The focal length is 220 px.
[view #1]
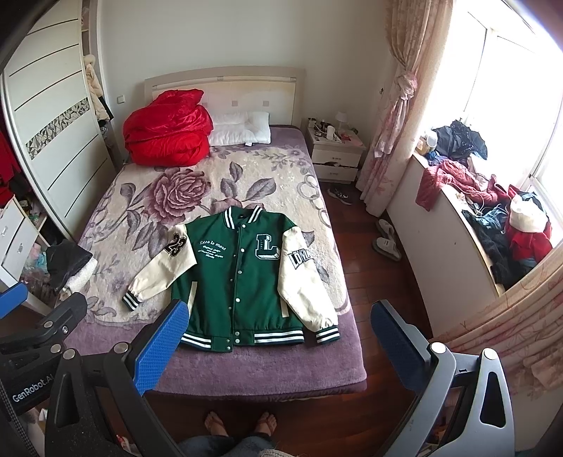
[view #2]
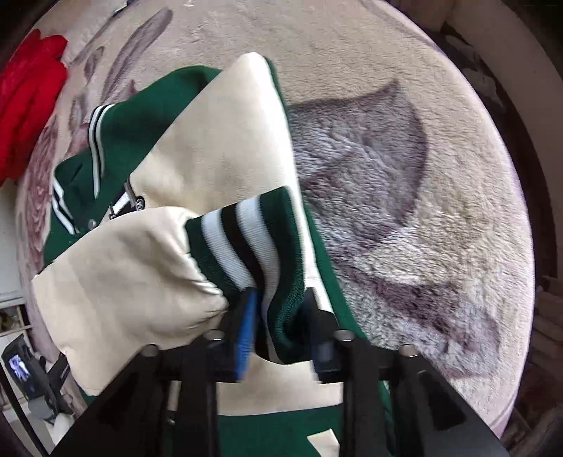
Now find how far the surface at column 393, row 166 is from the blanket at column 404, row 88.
113 mm
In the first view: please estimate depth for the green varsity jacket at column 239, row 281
893 mm
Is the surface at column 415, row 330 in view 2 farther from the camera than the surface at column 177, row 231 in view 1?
no
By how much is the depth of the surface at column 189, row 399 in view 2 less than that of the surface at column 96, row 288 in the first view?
746 mm
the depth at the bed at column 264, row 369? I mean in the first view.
706 mm
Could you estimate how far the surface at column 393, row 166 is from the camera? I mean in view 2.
191 mm
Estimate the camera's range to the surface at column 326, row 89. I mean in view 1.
1668 mm
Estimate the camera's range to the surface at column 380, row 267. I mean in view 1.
1584 mm
